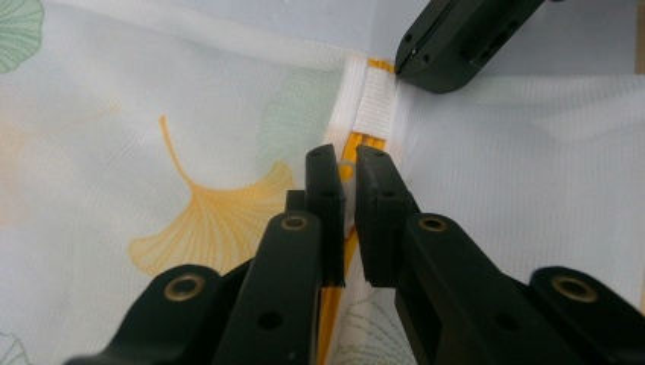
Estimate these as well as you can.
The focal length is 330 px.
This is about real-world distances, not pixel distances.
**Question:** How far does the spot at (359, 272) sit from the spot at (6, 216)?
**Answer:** 4.7 inches.

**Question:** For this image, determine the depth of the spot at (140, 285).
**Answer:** 4.1 inches.

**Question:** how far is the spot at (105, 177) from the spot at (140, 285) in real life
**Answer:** 1.5 inches.

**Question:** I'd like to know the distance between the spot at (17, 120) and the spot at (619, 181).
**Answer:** 8.2 inches.

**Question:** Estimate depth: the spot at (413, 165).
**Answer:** 4.6 inches.

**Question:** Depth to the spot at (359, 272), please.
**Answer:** 4.0 inches.

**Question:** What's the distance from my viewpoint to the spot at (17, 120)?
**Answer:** 4.6 inches.

